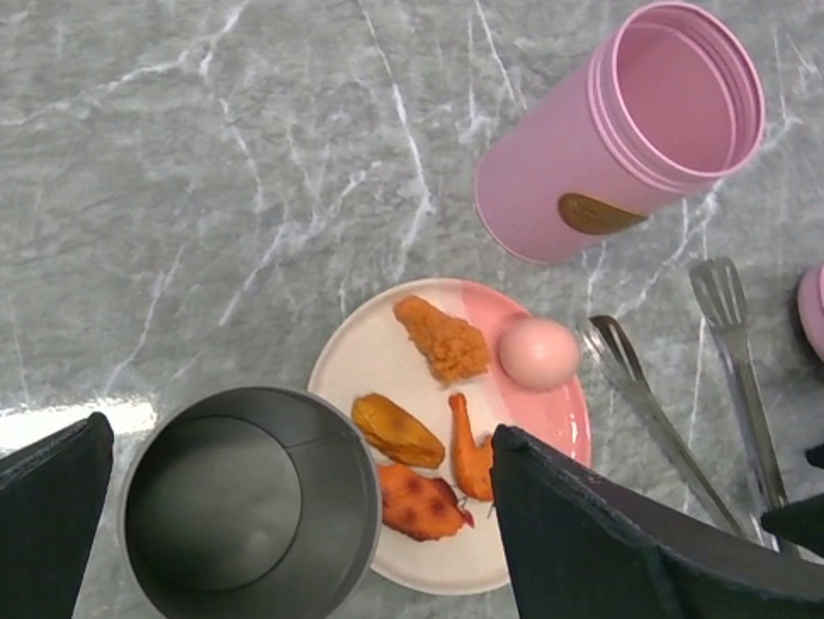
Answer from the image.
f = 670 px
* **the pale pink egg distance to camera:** 0.434 meters
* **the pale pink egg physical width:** 0.051 meters
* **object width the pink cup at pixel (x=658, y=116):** 0.096 meters
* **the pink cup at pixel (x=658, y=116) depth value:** 0.437 meters
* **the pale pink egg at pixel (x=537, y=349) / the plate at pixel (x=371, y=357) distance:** 0.109 meters
